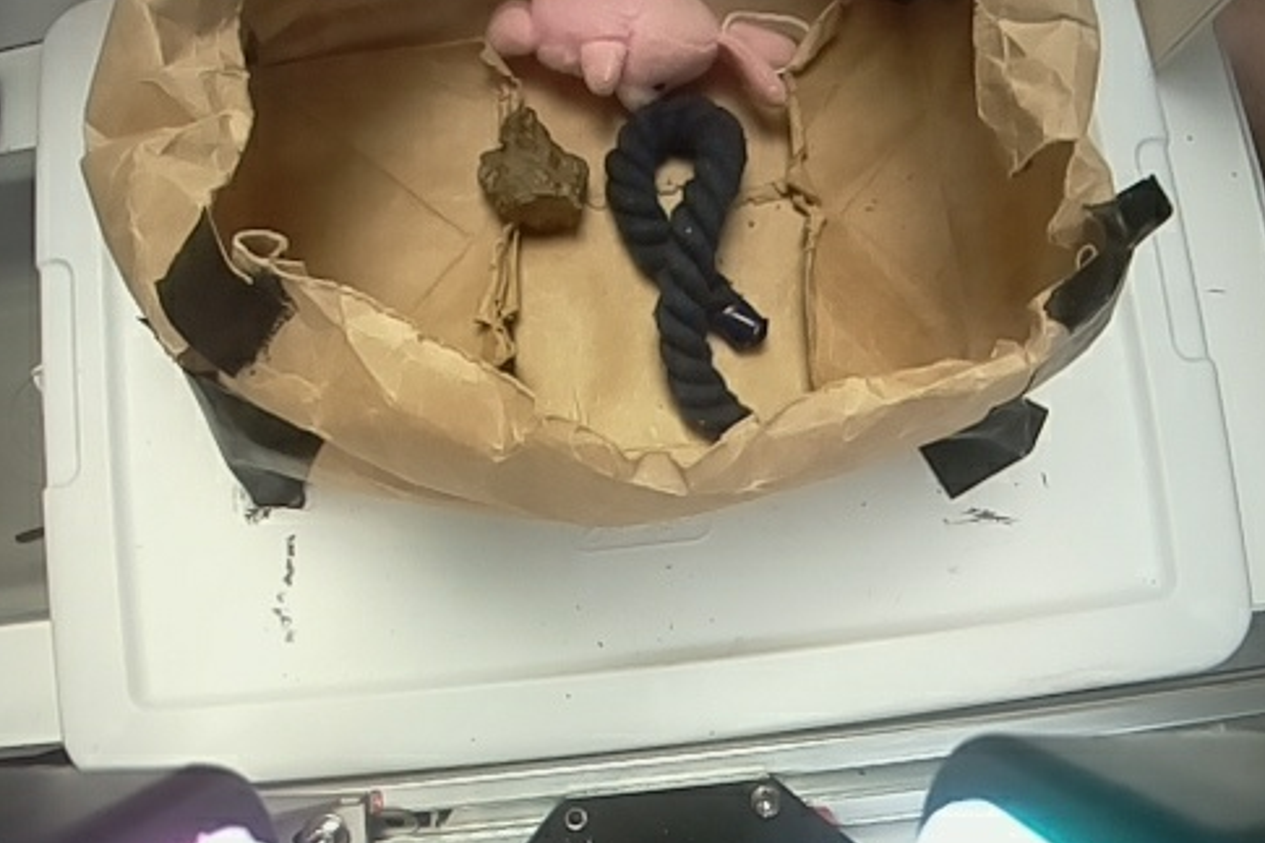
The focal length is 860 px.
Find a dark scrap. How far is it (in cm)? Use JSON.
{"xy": [535, 183], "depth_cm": 26.9}
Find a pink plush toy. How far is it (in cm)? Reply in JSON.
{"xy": [640, 35], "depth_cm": 27.0}
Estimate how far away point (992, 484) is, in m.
0.283
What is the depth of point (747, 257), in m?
0.294
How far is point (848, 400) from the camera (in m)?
0.159
